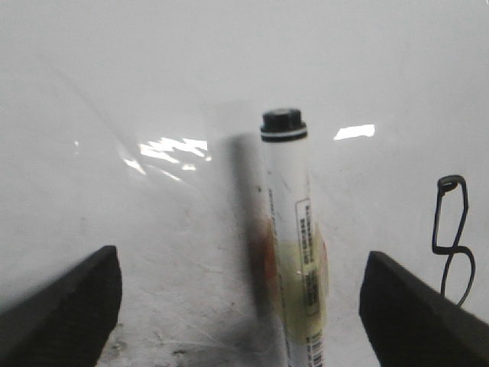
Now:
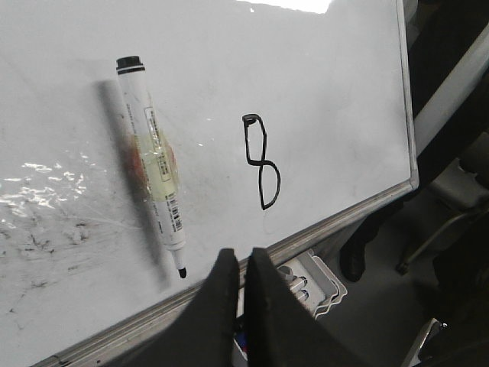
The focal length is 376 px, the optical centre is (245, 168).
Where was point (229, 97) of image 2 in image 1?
[424, 151]
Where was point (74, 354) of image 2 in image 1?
out of view
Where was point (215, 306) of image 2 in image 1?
on the gripper
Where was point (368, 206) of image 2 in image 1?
out of view
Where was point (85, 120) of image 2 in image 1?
[204, 198]
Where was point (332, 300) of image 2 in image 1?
out of view
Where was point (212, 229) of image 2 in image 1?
[362, 352]
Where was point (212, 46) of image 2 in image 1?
[413, 71]
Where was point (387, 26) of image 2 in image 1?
out of view
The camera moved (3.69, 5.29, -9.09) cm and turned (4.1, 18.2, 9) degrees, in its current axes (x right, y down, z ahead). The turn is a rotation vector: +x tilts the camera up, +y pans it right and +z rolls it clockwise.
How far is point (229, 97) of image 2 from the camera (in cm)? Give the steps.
Match in image 1: (424, 151)
Lens distortion: small
Without the rotation = (424, 151) rotated by (-4.1, -18.2, -9) degrees = (291, 162)
Parallax in y = 162 - 97 = 65 px
Pixels from centre = 162 - 168 = -6 px
Depth = (focal length × move down - pixels from centre × move ahead) / parallax = (376 × 5.29 - (-6) × (-9.09)) / 65 = (1989.04 - 54.54) / 65 = 1934.5 / 65 = 29.8 cm
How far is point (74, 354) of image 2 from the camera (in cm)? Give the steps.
Match in image 1: out of view, so can't triangulate
Estimated depth ≈ 20.8 cm
